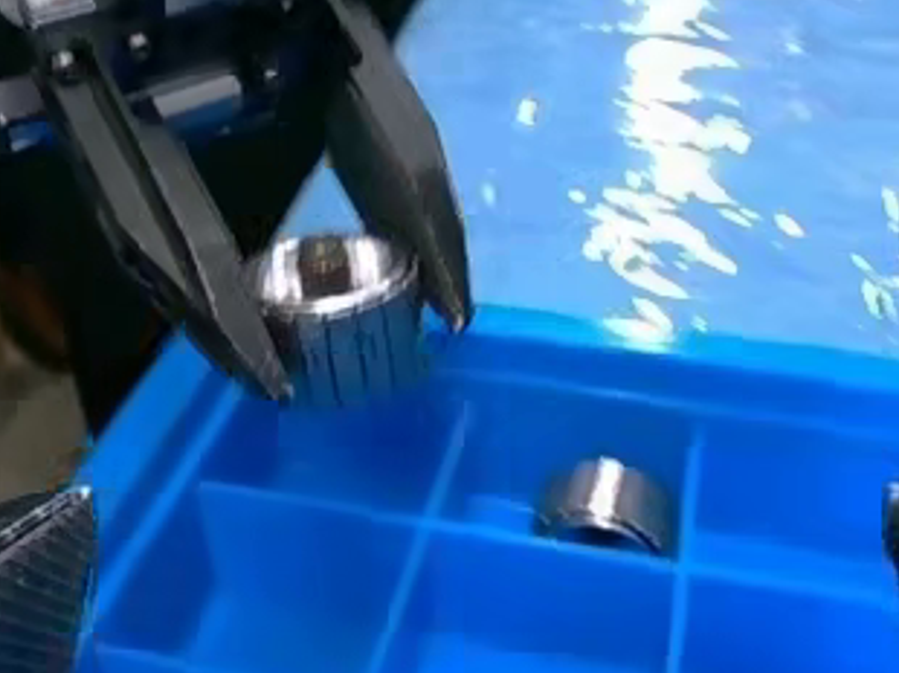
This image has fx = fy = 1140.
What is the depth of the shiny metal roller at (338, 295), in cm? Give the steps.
Physical size ≈ 3.2 cm
Edge pixels: (329, 236), (355, 402)
Size in pixels = √((355 - 329)² + (402 - 236)²) = 168 px
Depth = focal length × physical size / size in pixels = 1140 × 3.2 / 168 = 21.7 cm
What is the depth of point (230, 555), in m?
0.254
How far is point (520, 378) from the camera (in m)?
0.264
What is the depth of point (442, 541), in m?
0.239
